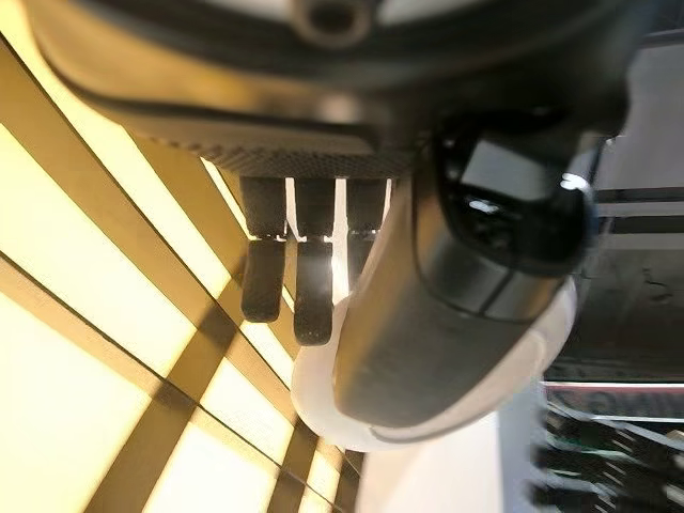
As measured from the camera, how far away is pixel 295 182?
0.421 ft

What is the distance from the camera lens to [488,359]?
0.078m

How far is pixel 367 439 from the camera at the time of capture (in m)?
0.167

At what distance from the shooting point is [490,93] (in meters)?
0.044

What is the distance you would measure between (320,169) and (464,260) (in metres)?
0.039

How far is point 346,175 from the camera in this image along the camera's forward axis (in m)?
0.075

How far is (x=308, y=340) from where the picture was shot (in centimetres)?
14.8

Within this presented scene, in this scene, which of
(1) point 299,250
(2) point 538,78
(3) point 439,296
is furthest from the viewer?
(1) point 299,250

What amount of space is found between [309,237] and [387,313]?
0.078m

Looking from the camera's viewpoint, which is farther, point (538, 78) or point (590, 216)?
point (590, 216)

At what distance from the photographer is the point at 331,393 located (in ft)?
0.471

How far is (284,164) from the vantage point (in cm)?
7.2

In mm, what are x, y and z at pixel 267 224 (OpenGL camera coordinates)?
(-40, 21, -146)

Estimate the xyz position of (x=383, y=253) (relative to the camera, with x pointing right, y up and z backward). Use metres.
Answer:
(0.006, 0.004, -0.076)

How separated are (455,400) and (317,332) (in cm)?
6.8

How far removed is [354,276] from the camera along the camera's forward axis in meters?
0.142

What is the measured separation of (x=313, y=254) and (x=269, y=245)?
0.021 m

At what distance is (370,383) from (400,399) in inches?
0.43

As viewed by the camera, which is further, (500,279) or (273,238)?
(273,238)

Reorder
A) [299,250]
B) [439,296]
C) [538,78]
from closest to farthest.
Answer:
[538,78] → [439,296] → [299,250]

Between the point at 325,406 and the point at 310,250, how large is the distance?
0.240ft

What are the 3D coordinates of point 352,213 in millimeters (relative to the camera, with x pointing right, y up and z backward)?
(-2, 24, -138)
